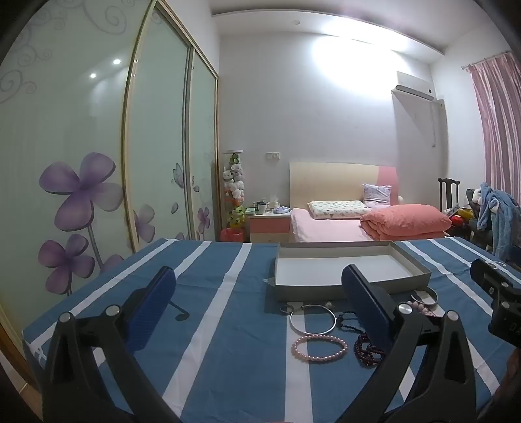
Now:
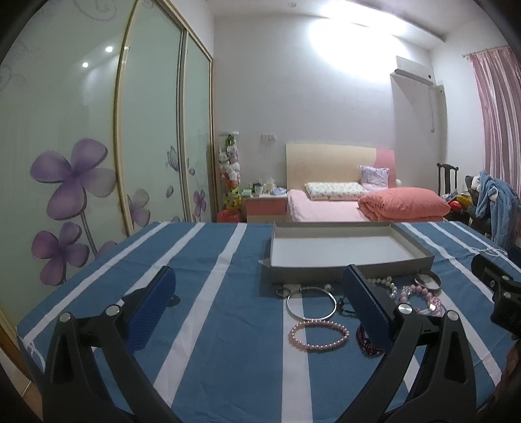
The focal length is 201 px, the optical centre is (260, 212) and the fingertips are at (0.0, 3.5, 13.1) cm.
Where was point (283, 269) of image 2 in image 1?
[286, 288]
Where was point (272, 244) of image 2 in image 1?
[276, 264]
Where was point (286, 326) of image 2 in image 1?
[289, 339]
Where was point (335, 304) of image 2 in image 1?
[335, 320]
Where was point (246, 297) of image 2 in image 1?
[252, 313]
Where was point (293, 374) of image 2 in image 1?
[295, 383]
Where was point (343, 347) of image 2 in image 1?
[342, 358]
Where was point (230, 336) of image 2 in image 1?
[237, 349]
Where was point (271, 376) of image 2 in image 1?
[275, 385]
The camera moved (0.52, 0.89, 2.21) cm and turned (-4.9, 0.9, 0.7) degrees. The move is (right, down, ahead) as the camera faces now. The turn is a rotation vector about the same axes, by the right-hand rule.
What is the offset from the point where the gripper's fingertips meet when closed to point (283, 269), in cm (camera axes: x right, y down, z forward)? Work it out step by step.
Match in image 1: (286, 288)
Lens distortion: small
Corrected for the turn = (286, 288) rotated by (4.9, -0.9, -0.7) degrees = (283, 269)
Shift in x = 283 - 283 = 0 px, too small to triangulate
Estimated depth: about 29.5 cm
Right of the camera: about 3.5 cm
Down from the camera: about 8.8 cm
Offset = (right, down, depth) - fingertips = (3.5, 8.8, 29.5) - (0.0, 3.5, 13.1) = (3.5, 5.3, 16.4) cm
Would the fingertips close on that exact spot? no
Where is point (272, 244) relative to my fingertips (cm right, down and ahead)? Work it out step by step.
Match in image 1: (276, 264)
Lens distortion: small
Corrected for the turn = (276, 264) rotated by (4.9, -0.9, -0.7) degrees = (273, 246)
Shift in y = 246 - 244 = 2 px, too small to triangulate
Estimated depth: about 37.7 cm
Right of the camera: about 2.3 cm
Down from the camera: about 6.2 cm
Offset = (right, down, depth) - fingertips = (2.3, 6.2, 37.7) - (0.0, 3.5, 13.1) = (2.3, 2.7, 24.6) cm
Would the fingertips close on that exact spot? no
